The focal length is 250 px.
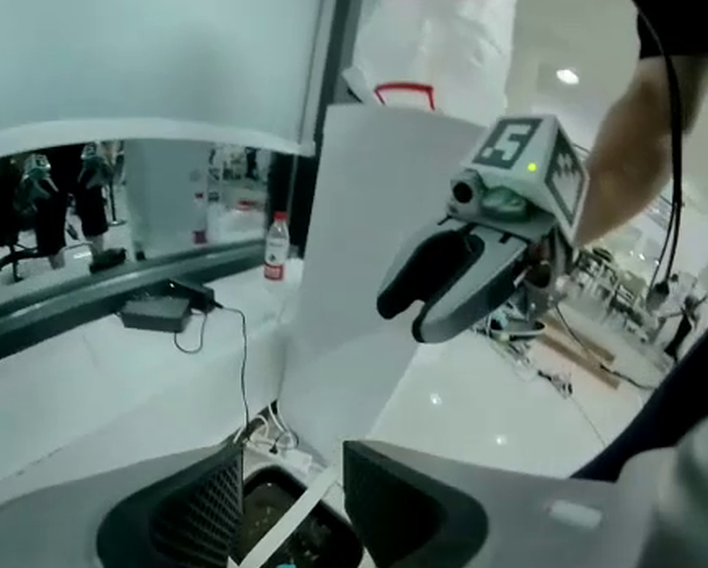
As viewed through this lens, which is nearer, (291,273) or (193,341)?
(193,341)

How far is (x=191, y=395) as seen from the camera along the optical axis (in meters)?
0.356

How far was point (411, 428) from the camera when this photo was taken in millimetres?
832

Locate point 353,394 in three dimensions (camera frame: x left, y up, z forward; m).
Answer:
(-0.005, -0.236, 0.501)

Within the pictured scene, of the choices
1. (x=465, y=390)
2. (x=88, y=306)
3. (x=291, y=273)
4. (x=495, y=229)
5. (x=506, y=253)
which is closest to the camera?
(x=506, y=253)

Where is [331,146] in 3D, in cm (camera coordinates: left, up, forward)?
(3.0, 24.3, 41.7)

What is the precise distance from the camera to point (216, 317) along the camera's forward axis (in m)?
0.501

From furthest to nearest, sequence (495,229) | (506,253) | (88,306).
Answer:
(88,306) > (495,229) > (506,253)

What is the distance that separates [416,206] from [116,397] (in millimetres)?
557

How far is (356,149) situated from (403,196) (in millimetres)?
113

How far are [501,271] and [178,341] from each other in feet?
1.675

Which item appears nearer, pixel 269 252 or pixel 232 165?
pixel 269 252

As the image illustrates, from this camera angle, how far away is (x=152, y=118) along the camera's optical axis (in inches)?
15.91

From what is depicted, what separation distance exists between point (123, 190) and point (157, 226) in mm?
181

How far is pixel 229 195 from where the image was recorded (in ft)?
2.984

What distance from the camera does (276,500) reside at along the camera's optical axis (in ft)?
1.186

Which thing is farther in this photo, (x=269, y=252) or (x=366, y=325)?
(x=269, y=252)

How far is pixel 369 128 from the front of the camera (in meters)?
0.378

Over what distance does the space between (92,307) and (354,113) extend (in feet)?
2.138

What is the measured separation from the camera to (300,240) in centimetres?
104.7

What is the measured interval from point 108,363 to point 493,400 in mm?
1459

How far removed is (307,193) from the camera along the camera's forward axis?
97.4cm

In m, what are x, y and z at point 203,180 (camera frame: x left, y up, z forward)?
(0.539, 0.412, 0.793)
